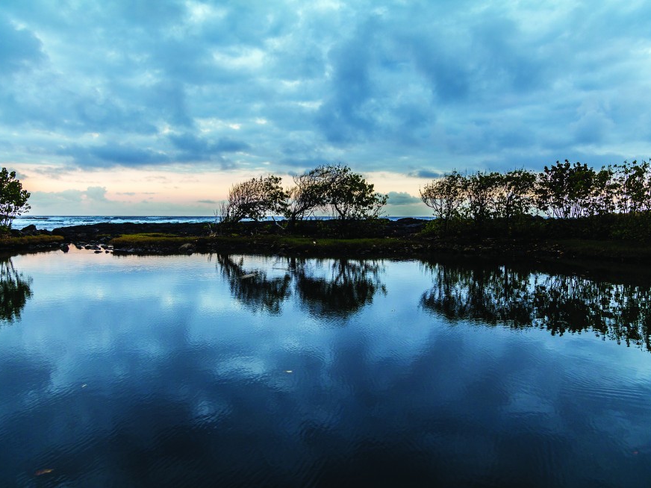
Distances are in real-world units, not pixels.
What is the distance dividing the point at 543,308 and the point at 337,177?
89.5 feet

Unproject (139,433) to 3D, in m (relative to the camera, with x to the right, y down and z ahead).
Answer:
(-2.64, 2.69, 5.63)

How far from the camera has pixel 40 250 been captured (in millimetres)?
33114

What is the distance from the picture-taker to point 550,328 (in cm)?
1098

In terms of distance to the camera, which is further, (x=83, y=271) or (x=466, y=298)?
(x=83, y=271)

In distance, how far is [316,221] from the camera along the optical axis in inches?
1603

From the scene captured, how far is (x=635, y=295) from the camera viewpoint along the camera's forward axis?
14945 mm

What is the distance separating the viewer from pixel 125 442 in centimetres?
541

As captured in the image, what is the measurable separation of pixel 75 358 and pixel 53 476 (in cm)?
436

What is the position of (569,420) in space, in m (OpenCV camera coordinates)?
(3.76, 2.72, 5.97)

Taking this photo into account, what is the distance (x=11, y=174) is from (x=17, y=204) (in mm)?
2715

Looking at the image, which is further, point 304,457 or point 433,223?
point 433,223

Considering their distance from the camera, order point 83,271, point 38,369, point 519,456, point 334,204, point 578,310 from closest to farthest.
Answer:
point 519,456 → point 38,369 → point 578,310 → point 83,271 → point 334,204

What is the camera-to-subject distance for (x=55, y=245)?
36.4m

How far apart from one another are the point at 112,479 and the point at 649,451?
22.7 ft

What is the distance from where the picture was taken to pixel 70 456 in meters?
5.12

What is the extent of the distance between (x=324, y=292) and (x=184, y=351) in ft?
24.8

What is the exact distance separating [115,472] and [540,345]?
905cm

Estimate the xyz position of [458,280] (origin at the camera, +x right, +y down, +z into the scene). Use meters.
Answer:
(6.43, 1.75, 18.80)

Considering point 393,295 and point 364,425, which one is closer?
point 364,425

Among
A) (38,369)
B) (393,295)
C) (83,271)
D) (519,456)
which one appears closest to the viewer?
(519,456)

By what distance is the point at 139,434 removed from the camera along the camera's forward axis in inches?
220

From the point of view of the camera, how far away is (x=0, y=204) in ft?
119
